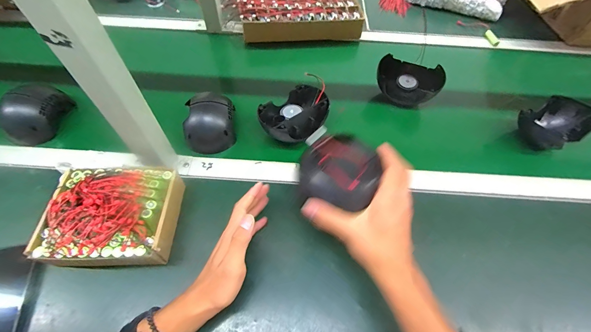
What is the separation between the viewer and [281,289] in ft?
1.280

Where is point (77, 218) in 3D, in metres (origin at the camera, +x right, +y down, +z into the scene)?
(-0.293, 0.071, 0.370)

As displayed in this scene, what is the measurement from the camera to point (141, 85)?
2.172ft

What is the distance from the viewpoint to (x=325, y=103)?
497 millimetres

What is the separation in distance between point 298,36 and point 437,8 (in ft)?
1.502

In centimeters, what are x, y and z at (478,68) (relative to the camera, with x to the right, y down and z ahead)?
(49.6, -26.3, 74.5)

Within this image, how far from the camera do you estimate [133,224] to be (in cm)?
36.5

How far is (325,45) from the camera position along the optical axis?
29.15 inches

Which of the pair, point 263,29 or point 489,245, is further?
point 263,29

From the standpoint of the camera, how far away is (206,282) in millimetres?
321

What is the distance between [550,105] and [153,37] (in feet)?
2.946

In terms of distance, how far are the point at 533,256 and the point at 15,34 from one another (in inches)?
52.28

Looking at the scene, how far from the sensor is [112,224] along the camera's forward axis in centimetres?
35.4

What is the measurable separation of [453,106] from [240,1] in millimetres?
588

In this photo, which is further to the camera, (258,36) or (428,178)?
(258,36)

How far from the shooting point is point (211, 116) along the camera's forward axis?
509 mm

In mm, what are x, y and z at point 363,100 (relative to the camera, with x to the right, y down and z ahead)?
(160, -153, 644)

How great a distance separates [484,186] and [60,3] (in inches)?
24.63

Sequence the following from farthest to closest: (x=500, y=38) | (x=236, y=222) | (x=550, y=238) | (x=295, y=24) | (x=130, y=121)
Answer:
(x=500, y=38) > (x=295, y=24) > (x=550, y=238) > (x=130, y=121) > (x=236, y=222)

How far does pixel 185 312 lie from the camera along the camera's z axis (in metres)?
0.312

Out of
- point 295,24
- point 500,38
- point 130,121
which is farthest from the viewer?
point 500,38

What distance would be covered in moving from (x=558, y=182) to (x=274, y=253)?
53.7 cm

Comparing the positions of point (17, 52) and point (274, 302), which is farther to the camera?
point (17, 52)
